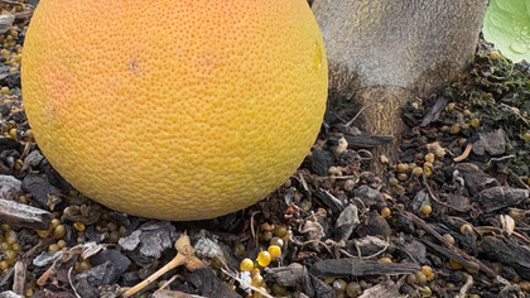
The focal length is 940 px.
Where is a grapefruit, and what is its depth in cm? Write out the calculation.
Location: (173, 77)
Edge pixels: (22, 65), (324, 90)
Span in pixels = sqrt((324 - 22)^2 + (90 - 65)^2) = 303 px
Actual span: about 9.0 cm
Distance from the camera = focal length * actual span / span in pixels = 940 * 9.0 / 303 = 27.9 cm
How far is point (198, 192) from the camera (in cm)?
28.2
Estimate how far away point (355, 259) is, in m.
0.31
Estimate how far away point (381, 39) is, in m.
0.38
